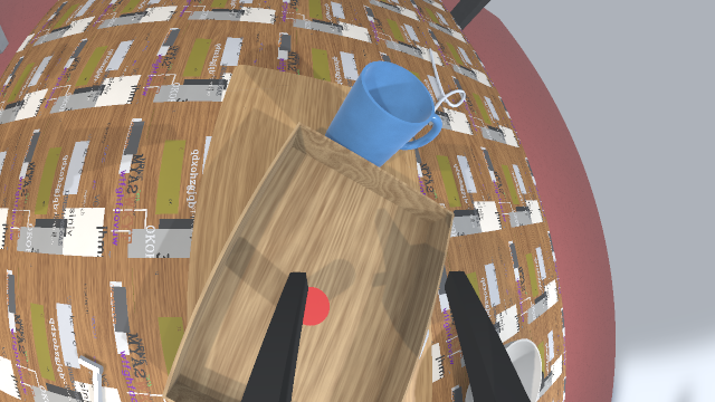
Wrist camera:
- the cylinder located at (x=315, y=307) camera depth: 17.5 centimetres.
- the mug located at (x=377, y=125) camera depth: 21.4 centimetres.
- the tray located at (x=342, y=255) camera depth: 25.3 centimetres.
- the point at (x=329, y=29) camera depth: 37.3 centimetres.
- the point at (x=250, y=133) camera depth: 25.8 centimetres.
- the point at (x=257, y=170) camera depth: 24.9 centimetres.
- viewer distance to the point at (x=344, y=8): 42.0 centimetres.
